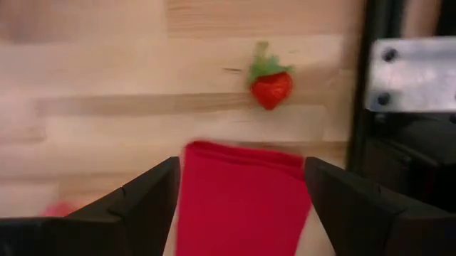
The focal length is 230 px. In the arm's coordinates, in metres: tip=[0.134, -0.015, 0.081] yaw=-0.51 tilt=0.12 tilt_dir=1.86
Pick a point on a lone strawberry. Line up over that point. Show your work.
Lone strawberry: pixel (271, 87)
Going straight down, the gripper lands at: (248, 119)
Gap right in the image ~ 0.015 m
Gap up in the image ~ 0.030 m
Image right, in the arm's axes = (cos(yaw), sin(yaw)) = (cos(-0.51), sin(-0.51)) = (0.873, -0.488)
Image up, in the arm's axes = (-sin(yaw), cos(yaw)) = (0.488, 0.873)
Move = gap right * image right + gap up * image up = 0.015 * (0.873, -0.488) + 0.030 * (0.488, 0.873) = (0.028, 0.019) m
Target = tip + move = (0.134, -0.015) + (0.028, 0.019) = (0.162, 0.004) m
Length of the move = sqrt(0.028**2 + 0.019**2) = 0.034 m
Lined up before moving (within 0.02 m)? 0.034 >= 0.02, so no
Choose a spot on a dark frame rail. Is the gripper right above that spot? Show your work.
Dark frame rail: pixel (360, 107)
Going straight down, the gripper lands at: (248, 119)
Gap right in the image ~ 0.086 m
Gap up in the image ~ 0.015 m
Image right, in the arm's axes = (cos(yaw), sin(yaw)) = (cos(-0.51), sin(-0.51)) = (0.873, -0.488)
Image up, in the arm's axes = (-sin(yaw), cos(yaw)) = (0.488, 0.873)
Move = gap right * image right + gap up * image up = 0.086 * (0.873, -0.488) + 0.015 * (0.488, 0.873) = (0.082, -0.029) m
Target = tip + move = (0.134, -0.015) + (0.082, -0.029) = (0.216, -0.044) m
Length of the move = sqrt(0.082**2 + (-0.029)**2) = 0.087 m
Lined up (within 0.02 m)? 0.087 >= 0.02, so no
